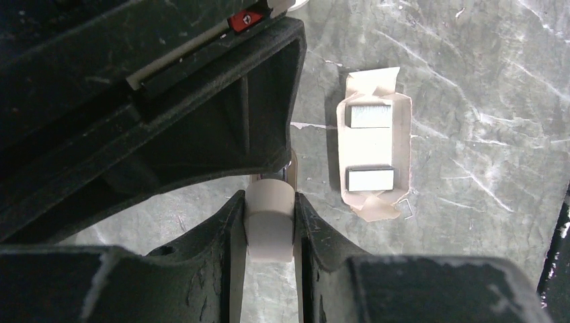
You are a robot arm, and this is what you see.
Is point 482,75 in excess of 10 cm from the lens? yes
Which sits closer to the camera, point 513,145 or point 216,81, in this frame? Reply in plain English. In this photo, of point 513,145 and point 216,81, the one closer to the camera is point 216,81.
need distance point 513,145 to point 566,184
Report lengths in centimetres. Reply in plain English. The actual distance between point 513,145 and point 566,184 is close to 4.4 cm.
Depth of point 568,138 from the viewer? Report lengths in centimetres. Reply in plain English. From the viewpoint of this photo, point 568,138 is 17.3 cm away.
